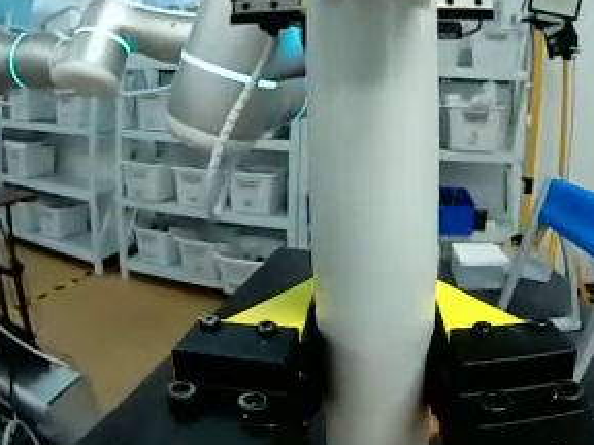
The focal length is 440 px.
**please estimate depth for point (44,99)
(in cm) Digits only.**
286.3

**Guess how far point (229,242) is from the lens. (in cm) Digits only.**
259.7

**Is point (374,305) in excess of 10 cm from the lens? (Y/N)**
N

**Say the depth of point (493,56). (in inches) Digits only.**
74.2

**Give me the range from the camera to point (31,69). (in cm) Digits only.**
73.8

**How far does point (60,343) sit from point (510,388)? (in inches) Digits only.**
88.6

